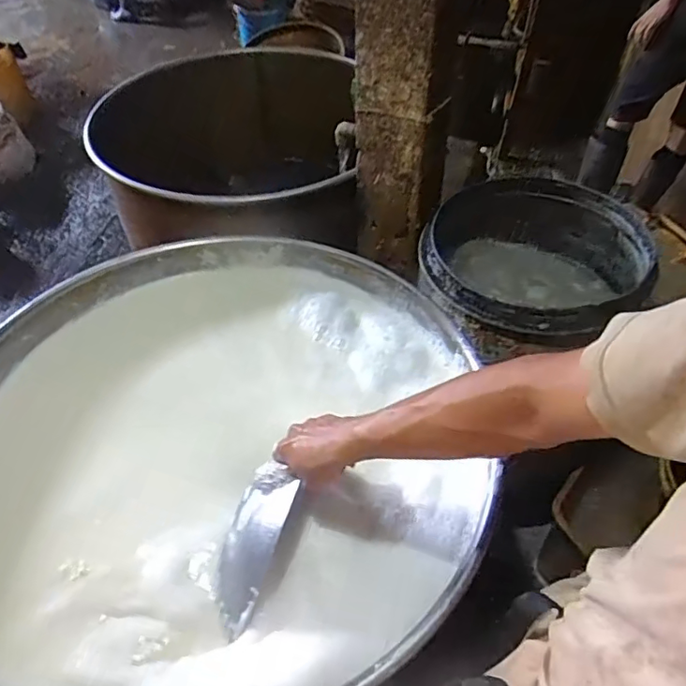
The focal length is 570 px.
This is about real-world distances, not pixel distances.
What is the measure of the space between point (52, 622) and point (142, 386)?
1.191ft

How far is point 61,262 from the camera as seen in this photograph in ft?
7.453

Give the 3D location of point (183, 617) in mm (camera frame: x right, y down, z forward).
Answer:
(-190, 326, 672)

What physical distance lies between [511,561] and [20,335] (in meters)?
1.179

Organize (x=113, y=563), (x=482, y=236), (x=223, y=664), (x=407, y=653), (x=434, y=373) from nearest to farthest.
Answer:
(x=407, y=653) < (x=223, y=664) < (x=113, y=563) < (x=434, y=373) < (x=482, y=236)

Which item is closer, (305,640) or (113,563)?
(305,640)

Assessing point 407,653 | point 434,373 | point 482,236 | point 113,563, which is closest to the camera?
point 407,653

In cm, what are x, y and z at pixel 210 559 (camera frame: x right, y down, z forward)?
(-16.6, 27.0, 70.7)

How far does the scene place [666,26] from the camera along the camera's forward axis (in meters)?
1.519

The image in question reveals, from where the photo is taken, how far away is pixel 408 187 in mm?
1092

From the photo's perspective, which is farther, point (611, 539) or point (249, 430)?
point (611, 539)

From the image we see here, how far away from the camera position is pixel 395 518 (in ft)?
2.375

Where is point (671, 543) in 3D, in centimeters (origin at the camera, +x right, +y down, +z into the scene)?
(16.2, 9.8, 27.8)

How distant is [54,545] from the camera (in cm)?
77.7

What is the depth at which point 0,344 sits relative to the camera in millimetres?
863

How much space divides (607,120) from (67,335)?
5.680 ft

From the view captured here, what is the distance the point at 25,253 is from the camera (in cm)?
223.2

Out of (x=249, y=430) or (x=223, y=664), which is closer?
(x=223, y=664)

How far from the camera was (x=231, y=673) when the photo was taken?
622 mm

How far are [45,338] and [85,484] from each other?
0.813 ft

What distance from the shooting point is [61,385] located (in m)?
0.887

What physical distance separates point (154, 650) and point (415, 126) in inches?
34.14

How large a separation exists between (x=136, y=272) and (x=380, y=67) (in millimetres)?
551
